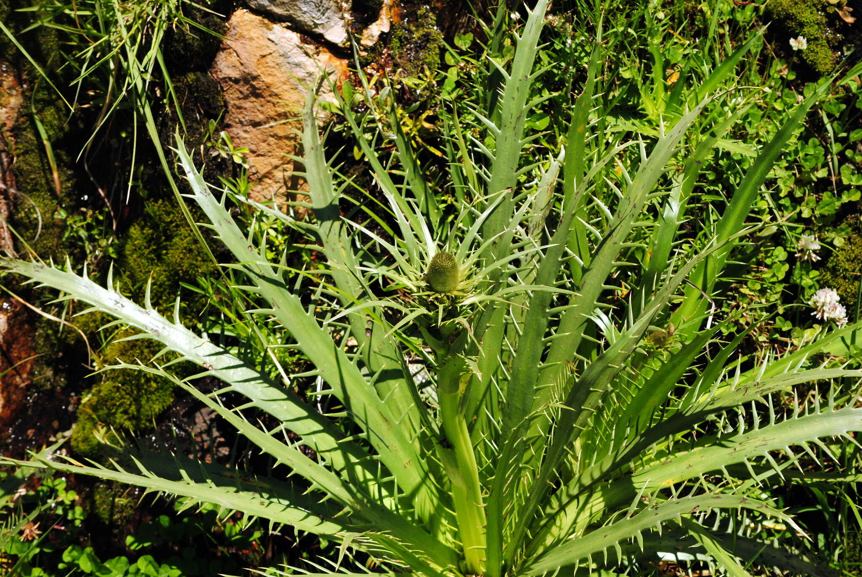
(1) I want the one farther from the camera, the orange-brown rock @ (269, 96) or the thick green stalk.
[1] the orange-brown rock [2] the thick green stalk
Solution: 1
(2) Is the spot at (270, 11) more in the foreground than the spot at (531, 360)?
[1] Yes [2] No
Solution: 2
(3) Looking at this photo, what's the depth of the spot at (513, 97)?
[1] 812 mm [2] 427 mm [3] 225 mm
Solution: 2
(4) Tell me the distance from the viewpoint to the spot at (25, 57).
[1] 1200 mm [2] 579 mm
Solution: 2
